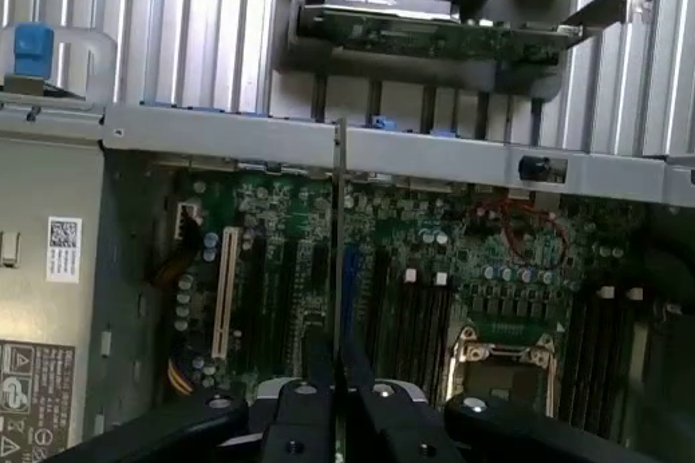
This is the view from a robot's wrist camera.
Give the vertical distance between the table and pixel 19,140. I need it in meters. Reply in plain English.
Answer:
Measured up from the table, pixel 19,140 is at 0.163 m.
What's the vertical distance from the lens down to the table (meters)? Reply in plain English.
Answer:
The camera is 0.372 m above the table.
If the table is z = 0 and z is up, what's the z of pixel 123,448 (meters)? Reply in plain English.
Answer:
Measured up from the table, pixel 123,448 is at 0.286 m.
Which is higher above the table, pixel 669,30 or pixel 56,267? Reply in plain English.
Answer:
The one that's higher is pixel 56,267.
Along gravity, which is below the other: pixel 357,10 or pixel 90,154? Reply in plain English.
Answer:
Of pixel 357,10 and pixel 90,154, pixel 357,10 is lower.
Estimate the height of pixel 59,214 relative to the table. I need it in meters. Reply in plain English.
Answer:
Measured up from the table, pixel 59,214 is at 0.161 m.
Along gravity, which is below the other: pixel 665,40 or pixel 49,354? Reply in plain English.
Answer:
Of pixel 665,40 and pixel 49,354, pixel 665,40 is lower.
